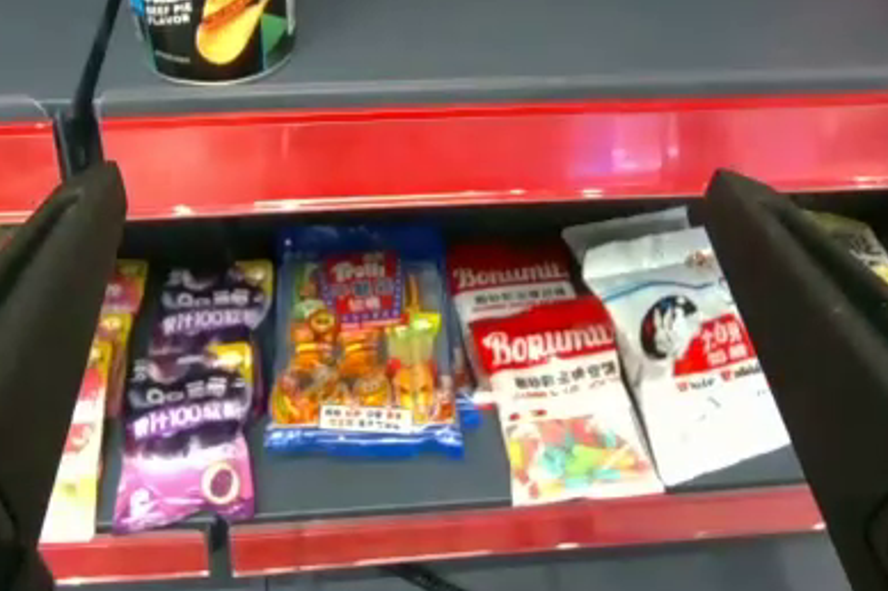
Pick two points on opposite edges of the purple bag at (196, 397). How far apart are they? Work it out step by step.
Actual span ≈ 10.8 cm
Endpoints: (126, 391), (252, 402)
Apparent span = sqrt((252 - 126)^2 + (402 - 391)^2) = 126 px
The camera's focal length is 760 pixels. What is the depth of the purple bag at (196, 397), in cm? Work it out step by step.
Depth = focal length * actual span / apparent span = 760 * 10.8 / 126 = 65.1 cm
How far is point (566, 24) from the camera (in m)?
0.326
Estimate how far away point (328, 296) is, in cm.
67.9
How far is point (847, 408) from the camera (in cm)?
9.0
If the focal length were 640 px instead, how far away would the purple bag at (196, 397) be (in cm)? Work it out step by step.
Depth = focal length * actual span / apparent span = 640 * 10.8 / 126 = 54.9 cm
